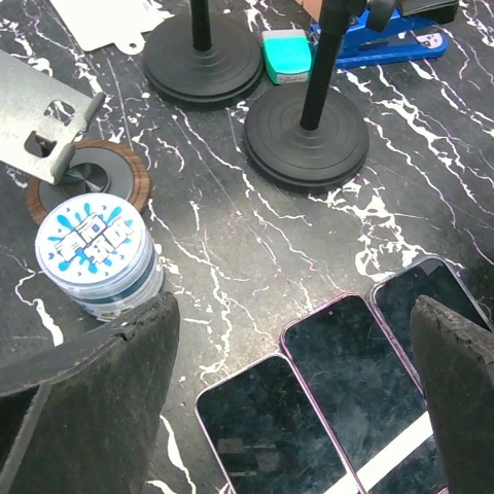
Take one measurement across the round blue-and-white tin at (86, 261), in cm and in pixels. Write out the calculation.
True size ≈ 6.0 cm
Opposite edges: (53, 280), (146, 228)
Size in pixels = sqrt((146 - 53)^2 + (280 - 228)^2) = 107 px
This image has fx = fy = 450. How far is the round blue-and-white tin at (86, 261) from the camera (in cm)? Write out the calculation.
Distance from the camera = focal length * true size / size in pixels = 450 * 6.0 / 107 = 25.2 cm
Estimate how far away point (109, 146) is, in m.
0.366
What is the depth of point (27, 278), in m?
0.323
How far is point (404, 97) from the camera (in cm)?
43.8
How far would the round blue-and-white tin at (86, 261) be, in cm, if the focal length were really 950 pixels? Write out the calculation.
Distance from the camera = focal length * true size / size in pixels = 950 * 6.0 / 107 = 53.3 cm
